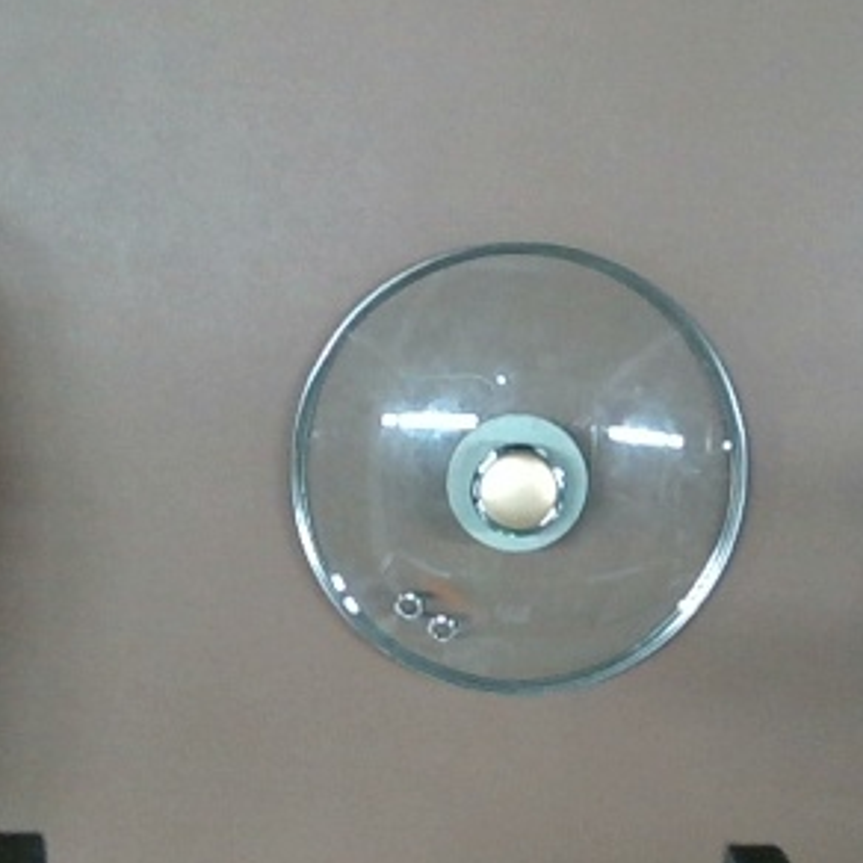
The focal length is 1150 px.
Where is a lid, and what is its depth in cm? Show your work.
Pixel: (391, 388)
Opposite edges: (291, 466), (746, 466)
Size in pixels = 746 - 291 = 455 px
Real size ~ 24.2 cm
Depth = focal length * real size / size in pixels = 1150 * 24.2 / 455 = 61.2 cm
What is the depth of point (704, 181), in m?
0.593
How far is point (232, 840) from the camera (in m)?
0.641
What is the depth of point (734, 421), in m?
0.605
